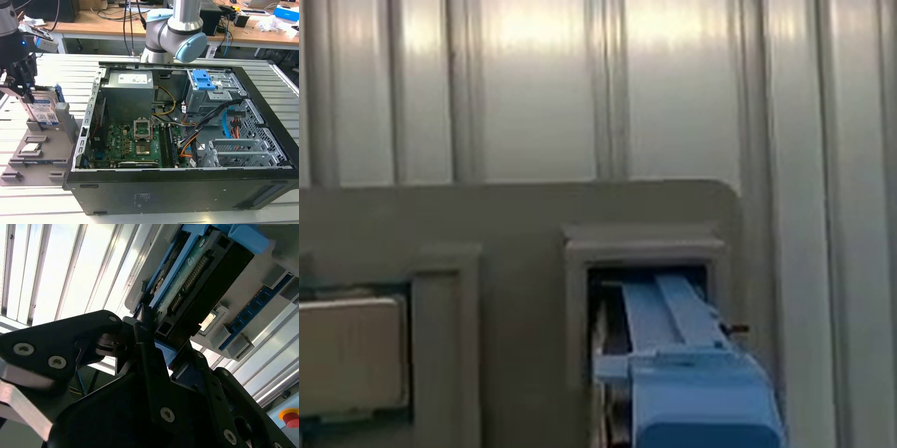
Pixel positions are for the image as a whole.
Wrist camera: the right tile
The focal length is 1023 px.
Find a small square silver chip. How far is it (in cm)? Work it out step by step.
Pixel: (346, 356)
Endpoints: (344, 290), (344, 418)
Size in the image = 418 - 290 = 128 px
Physical size ≈ 3.3 cm
Distance from the camera = focal length × physical size / size in the image = 1023 × 3.3 / 128 = 26.4 cm
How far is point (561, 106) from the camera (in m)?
0.285
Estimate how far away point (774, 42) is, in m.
0.287
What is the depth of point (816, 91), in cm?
28.7
